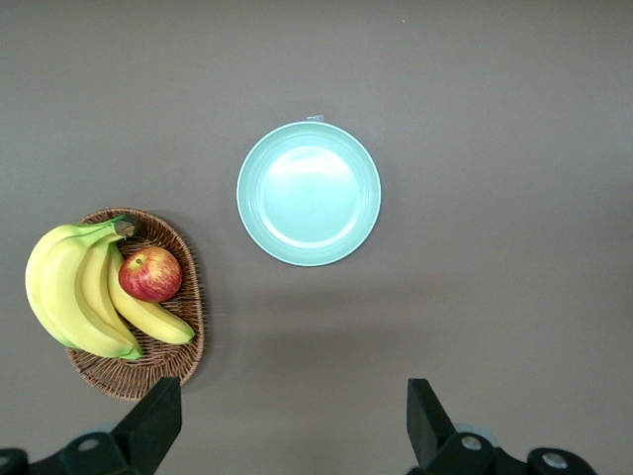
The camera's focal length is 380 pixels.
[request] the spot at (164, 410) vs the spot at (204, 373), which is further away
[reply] The spot at (204, 373).
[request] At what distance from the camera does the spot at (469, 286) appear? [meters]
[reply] 0.558 m.
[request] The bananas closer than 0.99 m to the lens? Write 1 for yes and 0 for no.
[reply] 1
